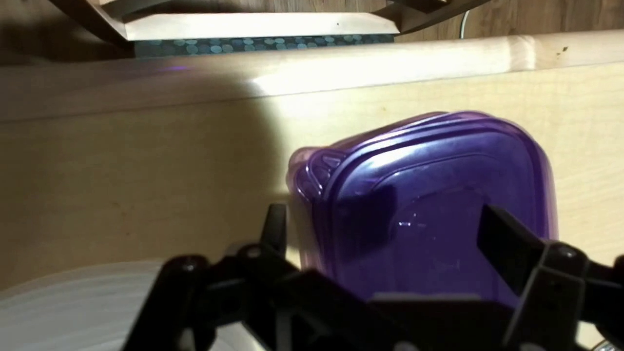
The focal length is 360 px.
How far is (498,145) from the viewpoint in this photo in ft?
0.768

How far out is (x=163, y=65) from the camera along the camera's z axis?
199 mm

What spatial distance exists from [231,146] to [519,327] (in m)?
0.180

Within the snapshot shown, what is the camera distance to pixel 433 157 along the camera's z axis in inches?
8.84

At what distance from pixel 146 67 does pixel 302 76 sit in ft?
0.289

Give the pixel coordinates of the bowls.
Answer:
[82,302]

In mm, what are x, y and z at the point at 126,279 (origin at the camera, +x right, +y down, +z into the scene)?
(-113, 62, 216)

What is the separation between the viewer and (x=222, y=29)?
0.502 metres

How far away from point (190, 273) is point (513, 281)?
11.4 cm

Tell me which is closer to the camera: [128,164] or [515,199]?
[128,164]

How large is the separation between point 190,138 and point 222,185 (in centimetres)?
3.5

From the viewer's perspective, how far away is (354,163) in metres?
0.213

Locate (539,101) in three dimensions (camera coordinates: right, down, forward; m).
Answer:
(0.180, -0.060, 0.286)

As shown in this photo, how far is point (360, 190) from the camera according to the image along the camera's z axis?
8.57 inches

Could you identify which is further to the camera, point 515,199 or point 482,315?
point 515,199

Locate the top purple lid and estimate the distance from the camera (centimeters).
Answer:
[448, 171], 23.1 centimeters

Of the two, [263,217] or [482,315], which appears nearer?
[482,315]

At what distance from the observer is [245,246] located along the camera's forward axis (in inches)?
4.60

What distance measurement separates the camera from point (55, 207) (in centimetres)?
19.9
